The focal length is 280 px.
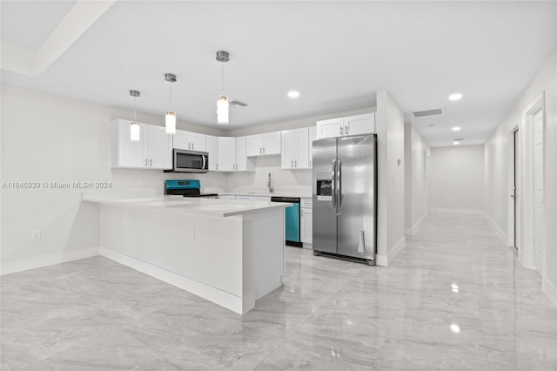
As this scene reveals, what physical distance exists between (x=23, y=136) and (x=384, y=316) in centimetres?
479

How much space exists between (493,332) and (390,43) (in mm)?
2504

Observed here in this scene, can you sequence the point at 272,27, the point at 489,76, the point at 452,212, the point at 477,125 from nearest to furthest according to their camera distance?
the point at 272,27 < the point at 489,76 < the point at 477,125 < the point at 452,212

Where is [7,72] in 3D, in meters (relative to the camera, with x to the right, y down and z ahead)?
(-3.05, -1.27, 3.11)

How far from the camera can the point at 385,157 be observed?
12.7ft

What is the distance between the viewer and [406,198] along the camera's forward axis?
6.07 metres

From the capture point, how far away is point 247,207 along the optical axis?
8.43 feet

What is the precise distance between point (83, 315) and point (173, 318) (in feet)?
2.67

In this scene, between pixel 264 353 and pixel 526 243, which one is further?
pixel 526 243

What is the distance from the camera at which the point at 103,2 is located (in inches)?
80.7

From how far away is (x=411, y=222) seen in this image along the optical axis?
6.00 m

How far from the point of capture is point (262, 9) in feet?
6.58

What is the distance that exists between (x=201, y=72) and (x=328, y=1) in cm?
171

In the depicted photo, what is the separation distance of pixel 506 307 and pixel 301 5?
312 centimetres

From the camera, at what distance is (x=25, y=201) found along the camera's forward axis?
12.1 ft

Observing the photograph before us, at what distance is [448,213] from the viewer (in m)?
9.54

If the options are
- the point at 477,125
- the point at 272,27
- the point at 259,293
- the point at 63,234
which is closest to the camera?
the point at 272,27

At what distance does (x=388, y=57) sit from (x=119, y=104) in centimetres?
396

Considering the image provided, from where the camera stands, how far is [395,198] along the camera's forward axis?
445cm

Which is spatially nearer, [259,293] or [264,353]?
[264,353]

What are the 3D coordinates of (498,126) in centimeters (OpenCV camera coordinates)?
(493, -132, 621)

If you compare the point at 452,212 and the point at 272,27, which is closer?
the point at 272,27

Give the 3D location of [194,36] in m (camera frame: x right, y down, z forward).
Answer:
(-0.71, -1.27, 2.36)
